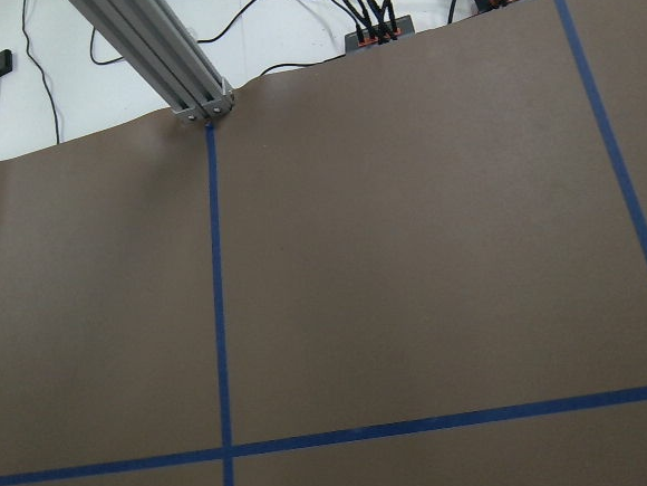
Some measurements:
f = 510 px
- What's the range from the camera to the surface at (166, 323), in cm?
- Approx. 54.2 cm.
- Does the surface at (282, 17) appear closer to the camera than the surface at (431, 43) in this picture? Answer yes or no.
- No.
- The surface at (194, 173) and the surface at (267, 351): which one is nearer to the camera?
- The surface at (267, 351).
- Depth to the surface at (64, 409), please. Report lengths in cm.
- Approx. 54.4 cm.
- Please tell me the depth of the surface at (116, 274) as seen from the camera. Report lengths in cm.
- Approx. 57.8 cm.
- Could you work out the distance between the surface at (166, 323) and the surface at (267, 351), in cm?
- Approx. 11.9 cm.
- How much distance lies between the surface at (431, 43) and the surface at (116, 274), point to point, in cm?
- Approx. 43.3 cm.
